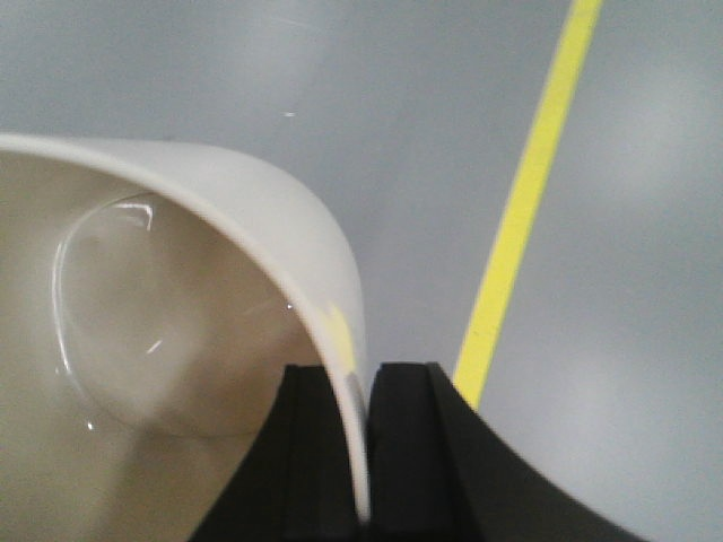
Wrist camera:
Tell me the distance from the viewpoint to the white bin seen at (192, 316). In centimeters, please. 17.3
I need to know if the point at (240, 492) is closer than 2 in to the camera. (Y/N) N
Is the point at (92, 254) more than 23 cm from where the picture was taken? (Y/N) N
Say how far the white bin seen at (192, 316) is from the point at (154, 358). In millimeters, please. 17
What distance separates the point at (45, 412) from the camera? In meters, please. 0.158
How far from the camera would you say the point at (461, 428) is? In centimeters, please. 8.7
